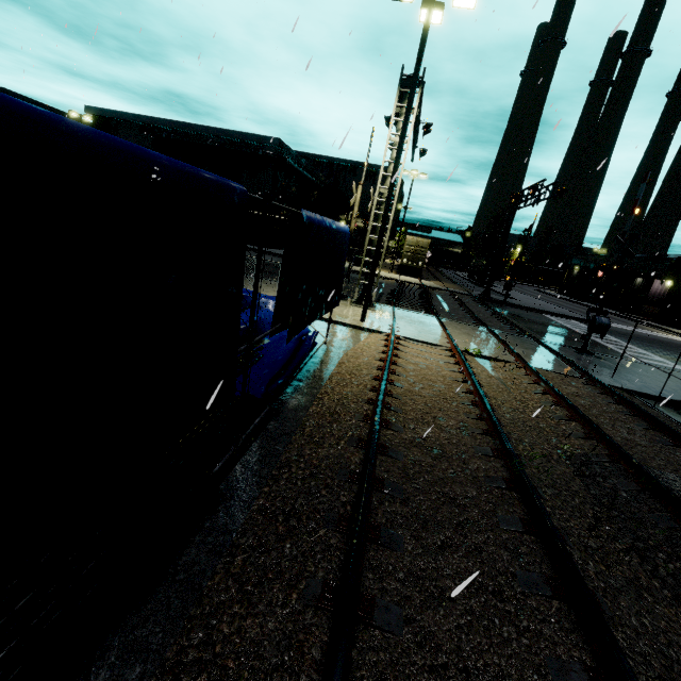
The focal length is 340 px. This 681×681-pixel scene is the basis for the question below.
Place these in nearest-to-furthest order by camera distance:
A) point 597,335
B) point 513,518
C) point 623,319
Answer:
1. point 513,518
2. point 597,335
3. point 623,319

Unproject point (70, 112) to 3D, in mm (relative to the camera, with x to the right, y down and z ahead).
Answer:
(-28890, -24445, 36469)

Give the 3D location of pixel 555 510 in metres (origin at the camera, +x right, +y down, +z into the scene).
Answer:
(2.77, 2.18, 4.37)

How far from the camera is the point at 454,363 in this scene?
32.1 feet

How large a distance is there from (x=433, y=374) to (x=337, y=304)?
9.84ft

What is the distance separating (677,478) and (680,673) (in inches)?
169

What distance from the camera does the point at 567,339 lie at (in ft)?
62.3

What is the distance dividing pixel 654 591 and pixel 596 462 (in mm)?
2589

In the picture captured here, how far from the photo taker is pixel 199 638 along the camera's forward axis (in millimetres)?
2436

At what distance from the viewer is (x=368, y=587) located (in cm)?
293

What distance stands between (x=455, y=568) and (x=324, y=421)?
2740mm

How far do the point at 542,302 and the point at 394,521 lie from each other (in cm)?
4097

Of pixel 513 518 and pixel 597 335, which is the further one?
pixel 597 335

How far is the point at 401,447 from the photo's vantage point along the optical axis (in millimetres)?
5086

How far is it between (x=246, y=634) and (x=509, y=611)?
7.33 feet

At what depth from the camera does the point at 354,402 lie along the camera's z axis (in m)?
6.20

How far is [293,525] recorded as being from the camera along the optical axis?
3.45m

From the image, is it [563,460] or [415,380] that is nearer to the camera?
[563,460]

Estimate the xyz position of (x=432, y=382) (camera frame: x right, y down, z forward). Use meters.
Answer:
(2.16, 0.99, 7.99)

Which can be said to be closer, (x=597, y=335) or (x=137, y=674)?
(x=137, y=674)

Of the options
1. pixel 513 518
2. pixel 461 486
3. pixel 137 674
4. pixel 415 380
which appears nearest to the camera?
pixel 137 674

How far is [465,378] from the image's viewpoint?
8.43 m

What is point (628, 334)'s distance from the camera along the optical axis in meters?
27.0
